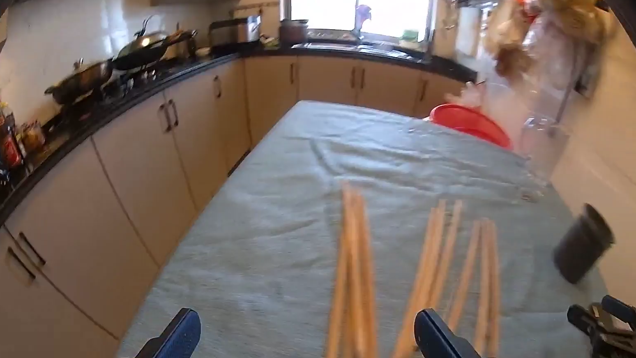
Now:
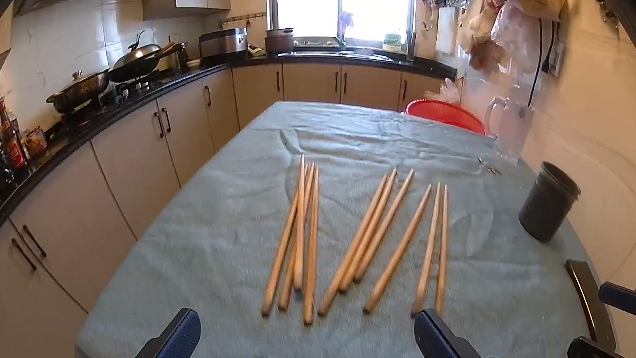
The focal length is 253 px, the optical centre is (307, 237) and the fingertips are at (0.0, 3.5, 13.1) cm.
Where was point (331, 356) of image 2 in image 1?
out of view
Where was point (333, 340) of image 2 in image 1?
out of view
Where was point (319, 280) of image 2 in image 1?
[380, 352]
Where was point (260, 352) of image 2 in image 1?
out of view
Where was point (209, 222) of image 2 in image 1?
[243, 267]
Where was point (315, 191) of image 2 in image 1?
[365, 232]
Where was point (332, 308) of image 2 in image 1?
out of view
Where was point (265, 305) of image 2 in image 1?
out of view
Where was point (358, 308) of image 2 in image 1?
out of view
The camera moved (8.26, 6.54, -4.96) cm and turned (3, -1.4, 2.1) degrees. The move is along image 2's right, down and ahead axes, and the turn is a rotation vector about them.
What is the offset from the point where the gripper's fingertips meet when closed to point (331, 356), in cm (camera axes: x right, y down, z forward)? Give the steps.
Match in image 1: out of view, so can't triangulate
Depth ≈ 17.4 cm
Right of the camera ≈ 1.8 cm
Down from the camera ≈ 9.0 cm
Offset = (right, down, depth) - fingertips = (1.8, 9.0, 17.4) - (0.0, 3.5, 13.1) = (1.8, 5.5, 4.3) cm
Between the fingers? no
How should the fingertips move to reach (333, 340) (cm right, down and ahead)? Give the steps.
Match in image 1: out of view, so can't triangulate
Depth ≈ 18.4 cm
Right of the camera ≈ 2.0 cm
Down from the camera ≈ 8.0 cm
Offset = (right, down, depth) - fingertips = (2.0, 8.0, 18.4) - (0.0, 3.5, 13.1) = (2.0, 4.5, 5.3) cm
Between the fingers? no
